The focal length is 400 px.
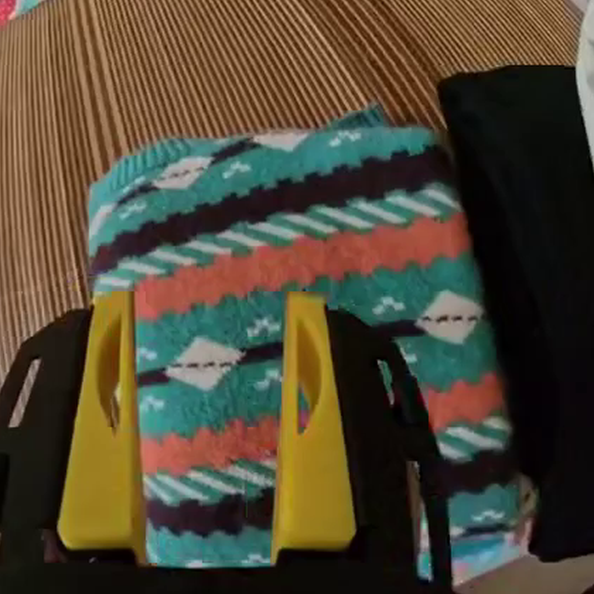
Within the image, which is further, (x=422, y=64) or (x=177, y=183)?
(x=422, y=64)

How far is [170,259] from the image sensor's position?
27.2 centimetres

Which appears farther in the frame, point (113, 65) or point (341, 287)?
point (113, 65)

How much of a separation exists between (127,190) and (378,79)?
295mm

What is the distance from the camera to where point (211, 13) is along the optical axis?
44.9 cm

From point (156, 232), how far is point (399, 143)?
0.19 meters

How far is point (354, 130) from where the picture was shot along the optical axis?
280 mm

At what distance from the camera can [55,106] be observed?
421mm

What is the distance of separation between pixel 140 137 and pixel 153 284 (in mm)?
235

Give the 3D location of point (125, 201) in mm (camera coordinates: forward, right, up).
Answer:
(307, -142, 82)

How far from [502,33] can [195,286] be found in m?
0.50

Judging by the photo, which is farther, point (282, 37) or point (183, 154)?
point (282, 37)

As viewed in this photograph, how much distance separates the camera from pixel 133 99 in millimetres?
420

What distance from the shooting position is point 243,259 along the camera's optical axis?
26.5 cm

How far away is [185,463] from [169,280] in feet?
0.41

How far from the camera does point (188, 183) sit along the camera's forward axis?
29.3 centimetres

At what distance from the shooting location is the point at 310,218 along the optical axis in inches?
10.50

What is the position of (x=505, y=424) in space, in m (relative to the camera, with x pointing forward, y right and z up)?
(0.229, 0.133, -0.077)

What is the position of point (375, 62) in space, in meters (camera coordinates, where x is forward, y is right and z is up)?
(0.415, 0.102, 0.263)

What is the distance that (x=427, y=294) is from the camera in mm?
245

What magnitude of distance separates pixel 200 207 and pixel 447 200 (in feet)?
0.57
